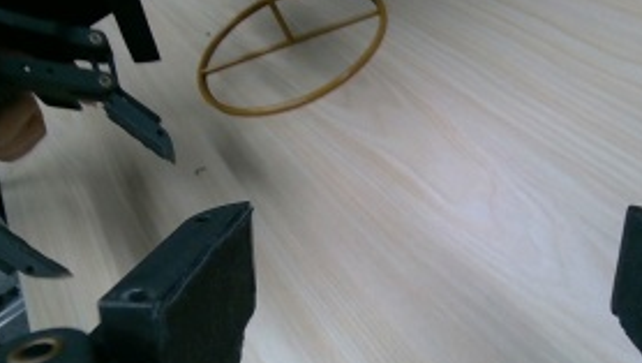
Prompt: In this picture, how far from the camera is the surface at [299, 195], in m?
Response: about 0.308 meters

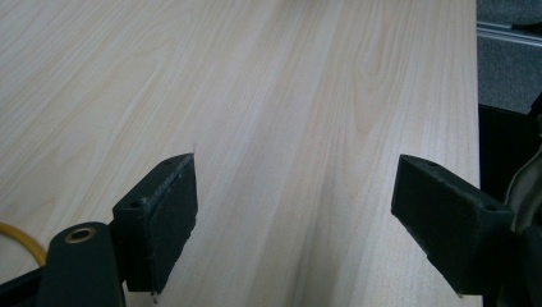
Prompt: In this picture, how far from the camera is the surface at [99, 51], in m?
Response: about 0.227 meters

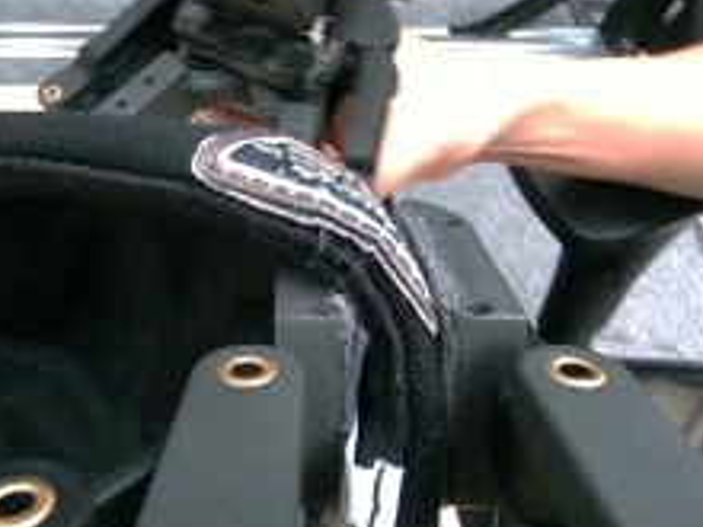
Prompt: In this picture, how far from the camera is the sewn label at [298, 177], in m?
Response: about 0.083 meters

